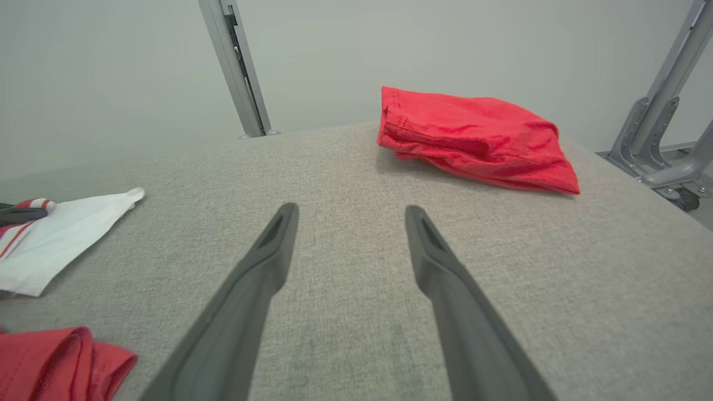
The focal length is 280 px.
depth at the point at column 517, row 211 = 20.4 cm
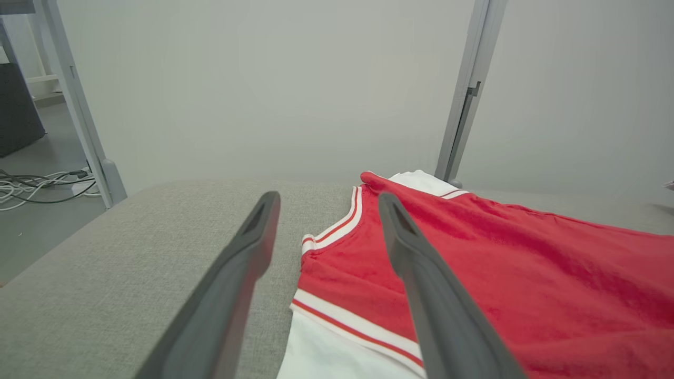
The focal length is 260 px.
depth at the point at column 386, row 352 = 17.8 cm
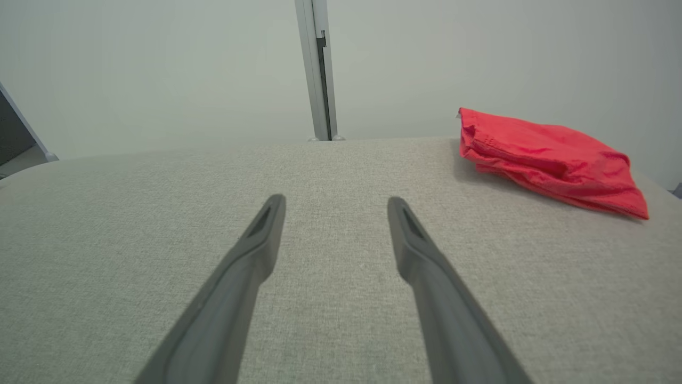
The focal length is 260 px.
depth at the point at column 218, row 160 = 38.6 cm
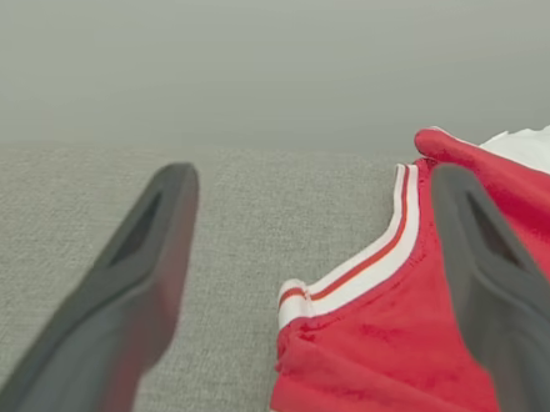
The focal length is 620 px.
depth at the point at column 428, row 56 = 64.8 cm
